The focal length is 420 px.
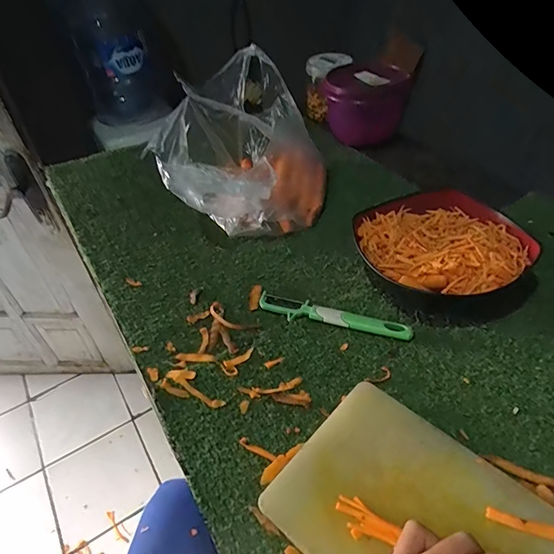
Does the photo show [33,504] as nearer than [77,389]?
Yes

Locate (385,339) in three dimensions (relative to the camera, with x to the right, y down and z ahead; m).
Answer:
(0.117, 0.067, 0.457)

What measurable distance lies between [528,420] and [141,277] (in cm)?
45.4

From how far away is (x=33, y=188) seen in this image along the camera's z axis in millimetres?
1026

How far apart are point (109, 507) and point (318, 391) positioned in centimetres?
123.8

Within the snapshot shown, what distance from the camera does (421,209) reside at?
54.5cm

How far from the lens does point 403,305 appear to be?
488 mm

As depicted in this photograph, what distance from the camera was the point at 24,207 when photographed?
1.116 meters

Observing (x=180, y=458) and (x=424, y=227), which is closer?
(x=180, y=458)

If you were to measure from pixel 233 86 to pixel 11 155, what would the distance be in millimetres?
711

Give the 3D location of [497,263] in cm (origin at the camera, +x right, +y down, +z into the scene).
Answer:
(23.3, -1.4, 44.6)

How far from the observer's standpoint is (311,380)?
1.385 feet

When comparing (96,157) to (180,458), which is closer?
(180,458)

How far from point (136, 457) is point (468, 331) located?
1298 mm

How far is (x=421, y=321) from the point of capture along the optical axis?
1.546 feet

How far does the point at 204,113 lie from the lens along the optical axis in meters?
0.603

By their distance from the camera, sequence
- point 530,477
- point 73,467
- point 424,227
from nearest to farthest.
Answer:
point 530,477 → point 424,227 → point 73,467

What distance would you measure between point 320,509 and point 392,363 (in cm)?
16.5

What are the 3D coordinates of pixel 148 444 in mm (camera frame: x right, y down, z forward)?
(-459, 597, 1510)

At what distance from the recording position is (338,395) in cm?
40.9

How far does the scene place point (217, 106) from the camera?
1.977 feet

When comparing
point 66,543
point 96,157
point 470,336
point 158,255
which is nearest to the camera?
point 470,336

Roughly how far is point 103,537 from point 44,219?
95.5 cm
